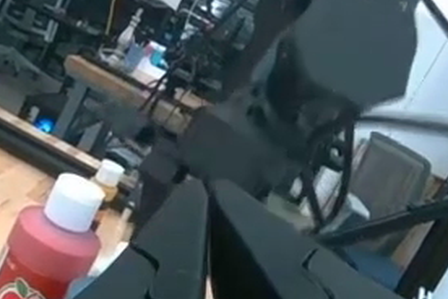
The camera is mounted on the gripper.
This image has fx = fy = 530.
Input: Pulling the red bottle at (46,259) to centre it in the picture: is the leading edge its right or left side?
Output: right
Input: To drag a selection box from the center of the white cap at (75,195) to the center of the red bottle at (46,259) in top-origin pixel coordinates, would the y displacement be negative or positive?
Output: positive
